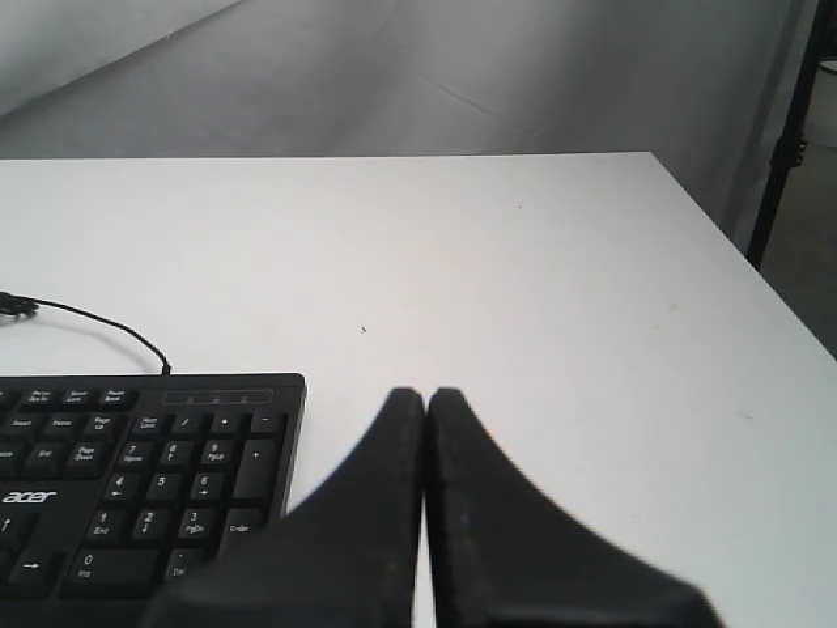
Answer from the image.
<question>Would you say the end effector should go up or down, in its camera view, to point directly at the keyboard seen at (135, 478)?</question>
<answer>down</answer>
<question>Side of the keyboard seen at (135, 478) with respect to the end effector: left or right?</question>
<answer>left</answer>
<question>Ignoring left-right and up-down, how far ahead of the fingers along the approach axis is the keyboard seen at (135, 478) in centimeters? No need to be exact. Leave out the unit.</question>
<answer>15</answer>
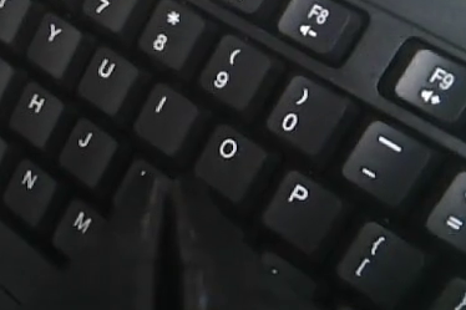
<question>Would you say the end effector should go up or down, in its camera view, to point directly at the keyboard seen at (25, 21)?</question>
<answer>up</answer>
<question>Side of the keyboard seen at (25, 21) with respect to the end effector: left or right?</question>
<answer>left</answer>
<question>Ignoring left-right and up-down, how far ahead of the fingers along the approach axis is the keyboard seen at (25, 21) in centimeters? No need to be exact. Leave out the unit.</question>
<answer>7</answer>
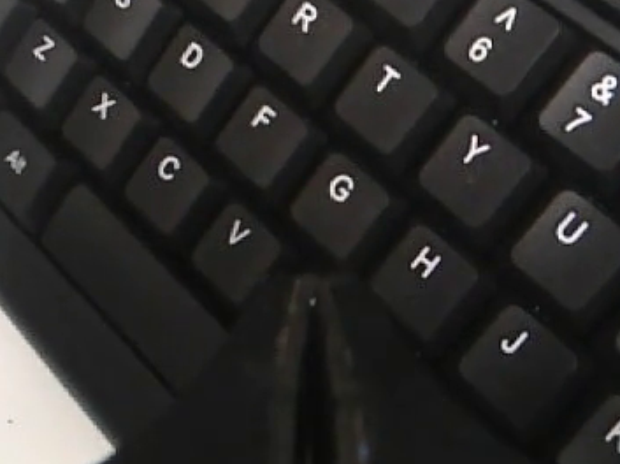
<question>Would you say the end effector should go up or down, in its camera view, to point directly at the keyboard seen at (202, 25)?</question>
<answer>up</answer>
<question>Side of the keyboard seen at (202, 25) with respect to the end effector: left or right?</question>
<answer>left</answer>
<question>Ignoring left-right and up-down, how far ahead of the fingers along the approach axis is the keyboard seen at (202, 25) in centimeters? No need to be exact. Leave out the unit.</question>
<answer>6</answer>
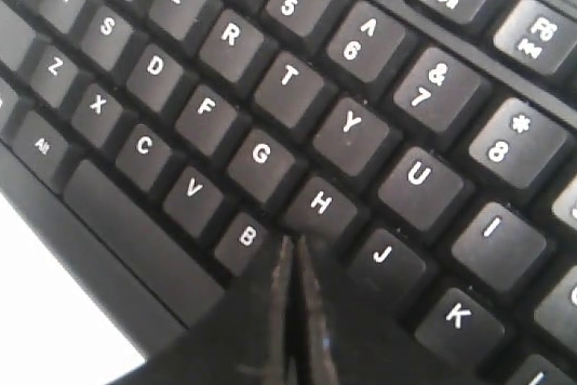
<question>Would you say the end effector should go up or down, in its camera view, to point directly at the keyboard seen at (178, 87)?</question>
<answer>up</answer>
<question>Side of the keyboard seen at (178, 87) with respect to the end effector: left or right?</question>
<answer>left</answer>
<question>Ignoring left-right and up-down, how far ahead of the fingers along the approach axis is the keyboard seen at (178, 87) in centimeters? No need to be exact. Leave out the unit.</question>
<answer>4</answer>
